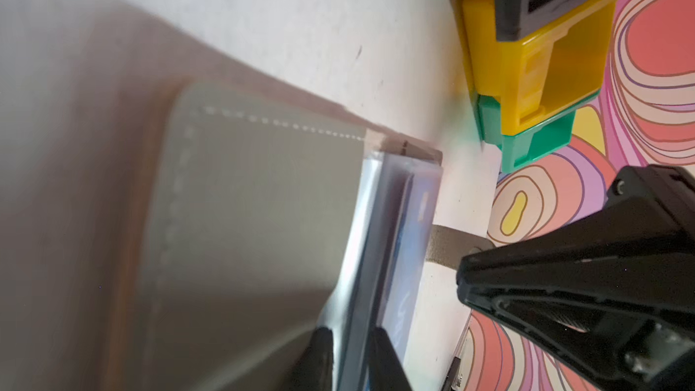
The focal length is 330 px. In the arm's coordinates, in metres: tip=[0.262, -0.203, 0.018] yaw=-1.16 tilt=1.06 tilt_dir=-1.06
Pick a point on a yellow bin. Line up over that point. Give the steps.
Yellow bin: pixel (542, 72)
Spot straight below the gripper: (324, 340)
Offset right in the picture ≈ 0.155 m
Offset up in the picture ≈ 0.058 m
Picture right, in the arm's axes = (cos(yaw), sin(yaw)) = (cos(-1.16), sin(-1.16)) = (0.399, -0.917)
Picture up, in the arm's axes = (-sin(yaw), cos(yaw)) = (0.917, 0.399)
Move = offset right · picture right + offset up · picture up = 0.155 · (0.399, -0.917) + 0.058 · (0.917, 0.399) = (0.115, -0.119) m
Target = tip + move = (0.262, -0.203) + (0.115, -0.119) = (0.377, -0.322) m
Length of the move = √(0.115² + (-0.119)²) = 0.165 m
Lined up to begin with (within 0.02 m)? 0.165 ≥ 0.02, so no
